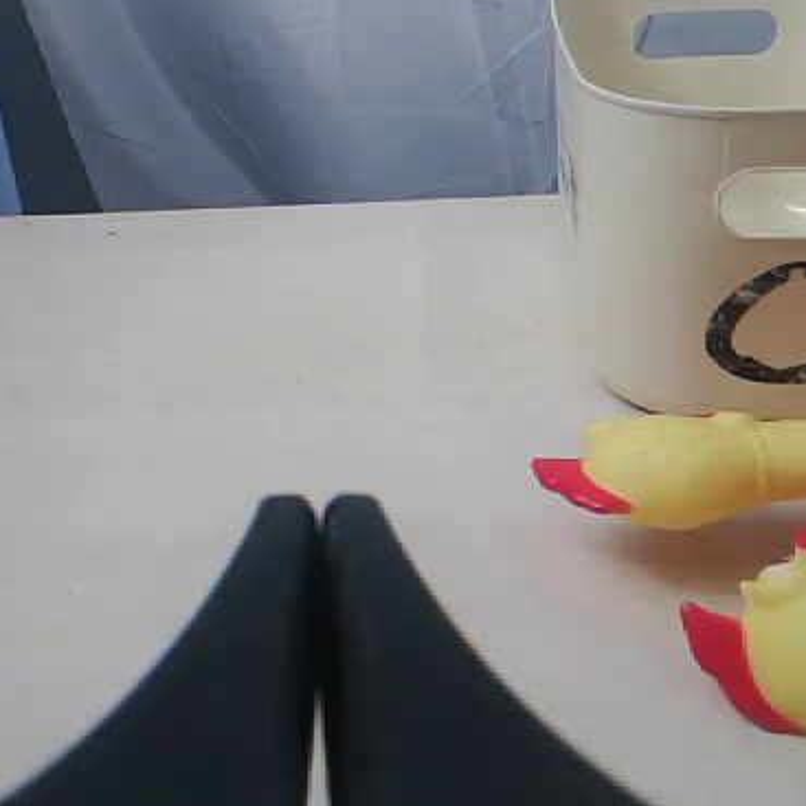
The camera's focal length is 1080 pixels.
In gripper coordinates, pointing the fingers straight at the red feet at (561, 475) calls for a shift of 3.4 inches to the right and 5.0 inches down.
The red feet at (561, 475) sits 15.1 inches from the camera.
